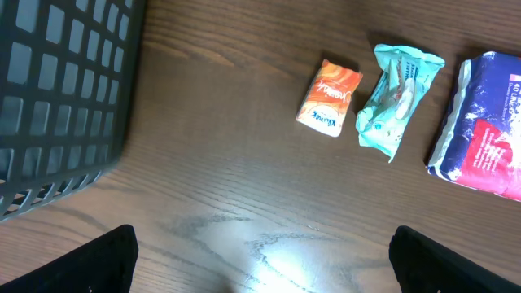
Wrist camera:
Suppose the image were accidentally flipped horizontally. Would the teal wrapper packet at pixel column 411, row 66 then show up to the left or right of the little orange packet at pixel column 324, row 107?
(1) right
(2) left
2
In a left-right flipped copy of this picture, which side would the little orange packet at pixel column 324, row 107 be on relative to the teal wrapper packet at pixel column 411, row 66, right or left?
(1) left
(2) right
2
